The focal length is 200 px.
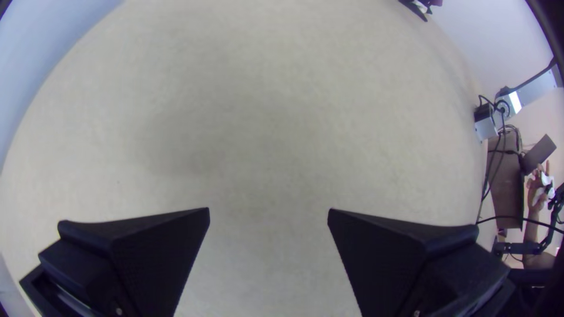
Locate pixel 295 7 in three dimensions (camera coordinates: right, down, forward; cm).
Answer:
(3.9, -22.0, 22.5)

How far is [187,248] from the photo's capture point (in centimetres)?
8.1

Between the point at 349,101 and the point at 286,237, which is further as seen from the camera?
the point at 349,101

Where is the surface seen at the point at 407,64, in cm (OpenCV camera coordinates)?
(23.3, -16.3, 24.9)

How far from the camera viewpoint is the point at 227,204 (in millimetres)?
169

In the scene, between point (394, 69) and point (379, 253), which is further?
point (394, 69)

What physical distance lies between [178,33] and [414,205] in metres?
0.361

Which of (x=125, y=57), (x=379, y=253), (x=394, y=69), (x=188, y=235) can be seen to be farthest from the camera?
(x=394, y=69)

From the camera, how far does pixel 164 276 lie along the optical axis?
61 mm

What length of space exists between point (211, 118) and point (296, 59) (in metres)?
0.117

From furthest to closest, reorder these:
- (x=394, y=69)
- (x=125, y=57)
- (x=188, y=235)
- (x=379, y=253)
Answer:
1. (x=394, y=69)
2. (x=125, y=57)
3. (x=188, y=235)
4. (x=379, y=253)

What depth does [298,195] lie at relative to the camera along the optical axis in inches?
7.15

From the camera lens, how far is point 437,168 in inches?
8.88

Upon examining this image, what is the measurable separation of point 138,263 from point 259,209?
0.131 metres

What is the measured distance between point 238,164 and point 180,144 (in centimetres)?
5.7

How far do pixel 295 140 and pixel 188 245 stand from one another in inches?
5.41

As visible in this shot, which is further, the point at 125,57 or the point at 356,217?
the point at 125,57

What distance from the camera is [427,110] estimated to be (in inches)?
9.43

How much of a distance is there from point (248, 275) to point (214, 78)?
0.190 meters

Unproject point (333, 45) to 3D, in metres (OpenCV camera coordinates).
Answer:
(0.085, -0.152, 0.222)

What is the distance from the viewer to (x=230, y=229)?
6.56 inches

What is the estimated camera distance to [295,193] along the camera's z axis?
0.596 ft

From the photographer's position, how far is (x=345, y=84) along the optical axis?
0.698 feet
